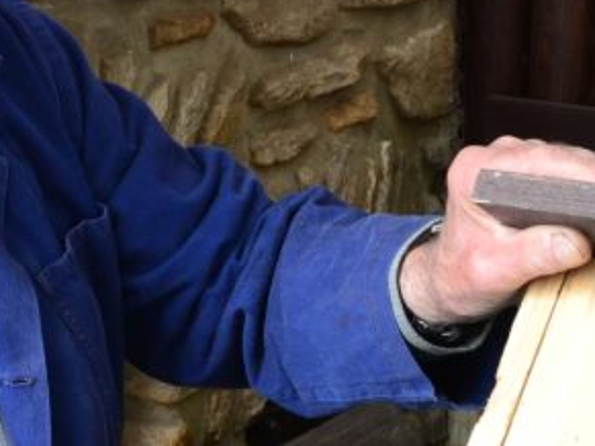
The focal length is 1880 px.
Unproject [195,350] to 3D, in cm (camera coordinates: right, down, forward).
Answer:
(-11, 14, 200)

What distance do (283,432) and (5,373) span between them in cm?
189

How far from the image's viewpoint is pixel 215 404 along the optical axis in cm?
331

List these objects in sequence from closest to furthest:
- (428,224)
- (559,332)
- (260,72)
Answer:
(559,332) < (428,224) < (260,72)

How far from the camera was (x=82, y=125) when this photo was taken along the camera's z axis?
1975 mm

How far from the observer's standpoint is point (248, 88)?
336 centimetres

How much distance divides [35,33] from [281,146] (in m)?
1.50

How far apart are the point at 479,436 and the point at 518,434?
29 mm

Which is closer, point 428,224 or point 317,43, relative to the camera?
point 428,224

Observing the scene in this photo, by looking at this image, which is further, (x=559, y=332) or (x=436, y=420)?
(x=436, y=420)

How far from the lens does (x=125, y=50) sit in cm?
310

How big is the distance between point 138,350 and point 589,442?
0.81 m

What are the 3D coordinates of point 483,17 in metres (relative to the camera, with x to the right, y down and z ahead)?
(0.39, -0.43, 3.94)

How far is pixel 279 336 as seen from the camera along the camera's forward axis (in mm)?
1912

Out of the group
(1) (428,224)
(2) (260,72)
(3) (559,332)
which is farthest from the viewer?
(2) (260,72)

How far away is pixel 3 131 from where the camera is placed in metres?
1.87

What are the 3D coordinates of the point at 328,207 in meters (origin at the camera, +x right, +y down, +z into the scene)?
(0.03, -0.02, 1.96)

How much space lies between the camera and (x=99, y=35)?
3047 millimetres

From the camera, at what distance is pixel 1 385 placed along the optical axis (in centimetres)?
171

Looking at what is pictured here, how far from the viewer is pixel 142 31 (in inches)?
123

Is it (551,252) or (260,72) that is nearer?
(551,252)

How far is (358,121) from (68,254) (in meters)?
1.86

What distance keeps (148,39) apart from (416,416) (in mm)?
771
